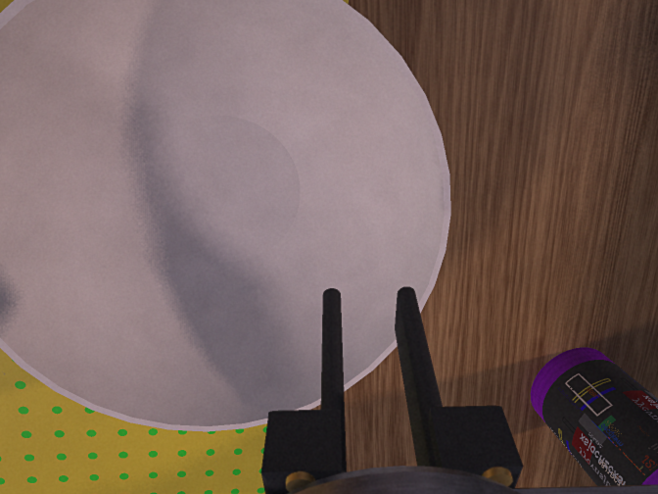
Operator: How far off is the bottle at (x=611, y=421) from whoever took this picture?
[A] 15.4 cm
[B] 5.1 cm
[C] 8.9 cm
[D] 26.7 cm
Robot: [D]
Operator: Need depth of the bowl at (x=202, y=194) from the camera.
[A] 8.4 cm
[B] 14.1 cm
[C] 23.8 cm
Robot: [C]
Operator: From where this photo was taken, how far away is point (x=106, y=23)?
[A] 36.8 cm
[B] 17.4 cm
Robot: [B]
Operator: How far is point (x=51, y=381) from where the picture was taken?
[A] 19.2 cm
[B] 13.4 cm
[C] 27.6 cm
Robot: [A]
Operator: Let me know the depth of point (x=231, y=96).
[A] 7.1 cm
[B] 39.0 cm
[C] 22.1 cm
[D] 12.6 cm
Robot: [C]
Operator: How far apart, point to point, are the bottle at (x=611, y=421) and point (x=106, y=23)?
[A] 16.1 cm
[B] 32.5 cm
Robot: [B]
